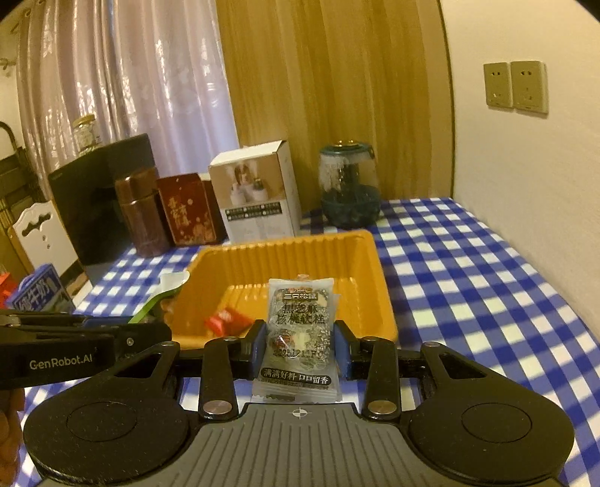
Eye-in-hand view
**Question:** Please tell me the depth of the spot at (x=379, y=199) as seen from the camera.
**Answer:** 54.0 cm

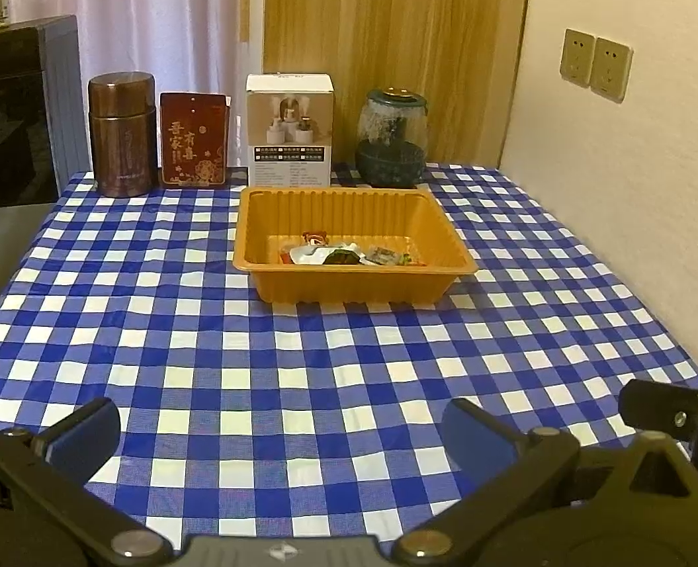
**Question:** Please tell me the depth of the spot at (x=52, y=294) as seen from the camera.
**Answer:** 51.9 cm

